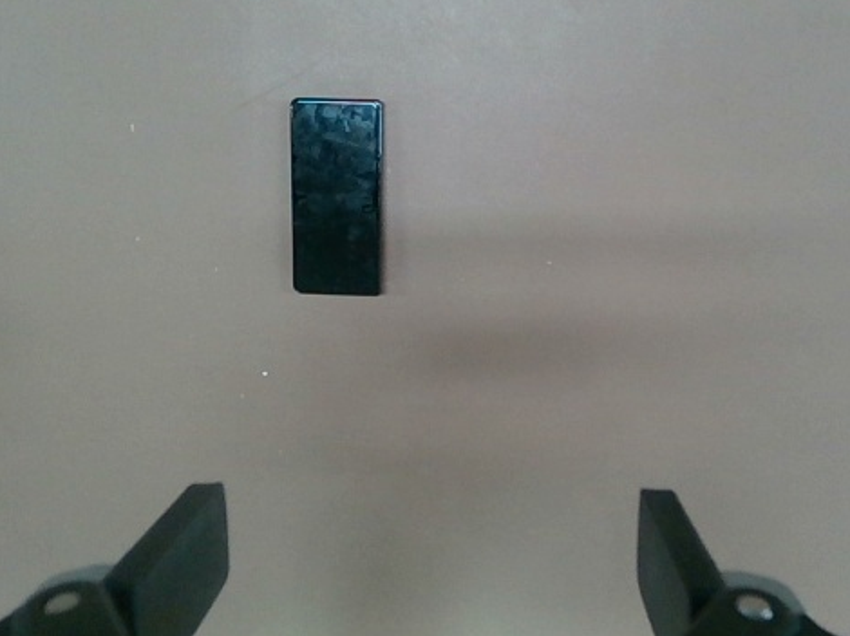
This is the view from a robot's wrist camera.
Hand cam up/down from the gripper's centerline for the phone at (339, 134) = Up
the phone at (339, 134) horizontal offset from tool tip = 10.1 centimeters to the left
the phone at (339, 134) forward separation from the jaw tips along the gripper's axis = 40.3 centimeters
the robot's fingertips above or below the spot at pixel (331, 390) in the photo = Below
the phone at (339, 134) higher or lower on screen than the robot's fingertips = Higher
